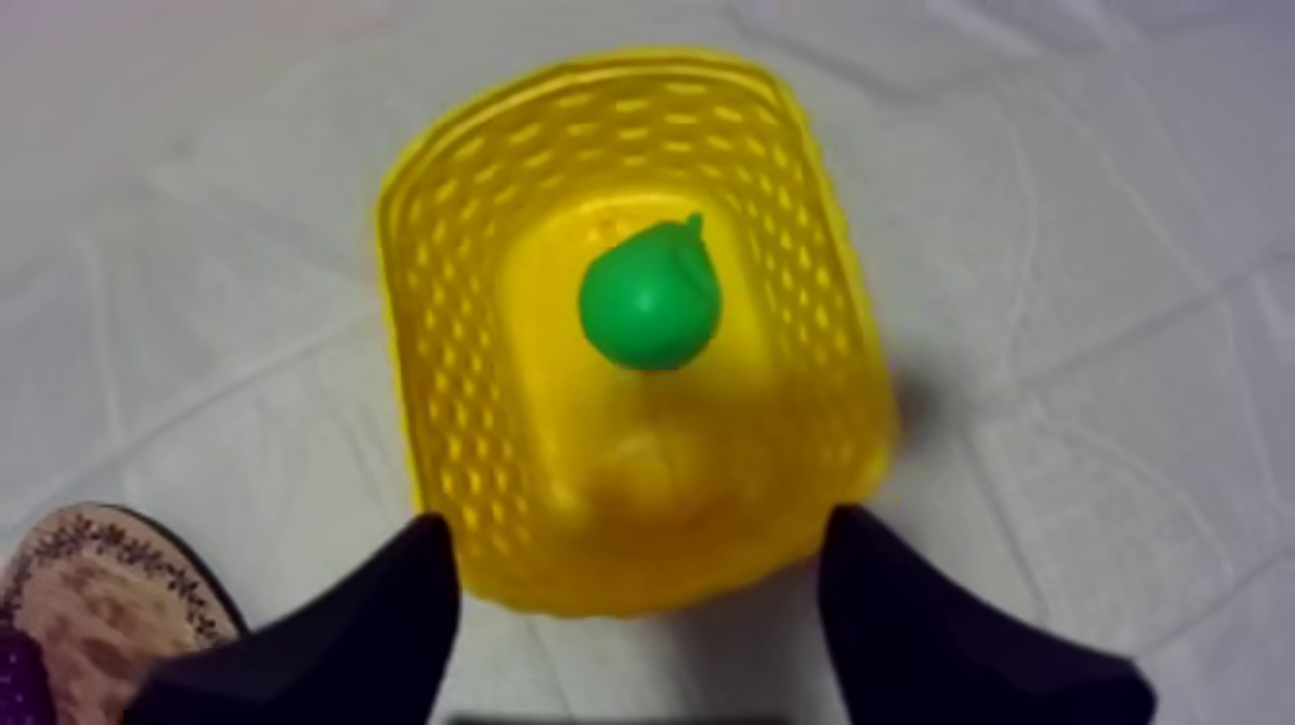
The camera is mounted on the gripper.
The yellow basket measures 7.0 in across.
